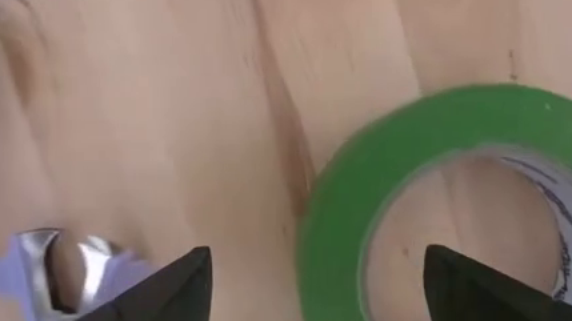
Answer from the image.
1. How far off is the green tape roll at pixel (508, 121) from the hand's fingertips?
Around 77 mm to the green tape roll at pixel (508, 121).
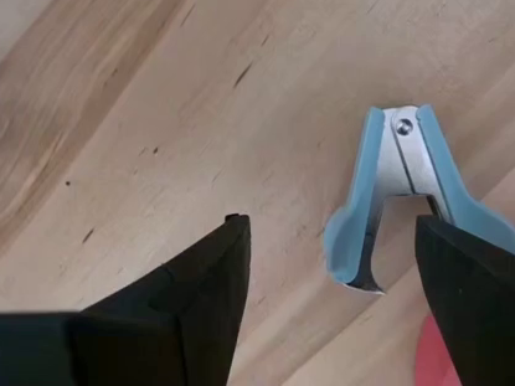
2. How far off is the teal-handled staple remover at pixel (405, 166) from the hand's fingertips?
Around 27 mm to the teal-handled staple remover at pixel (405, 166).
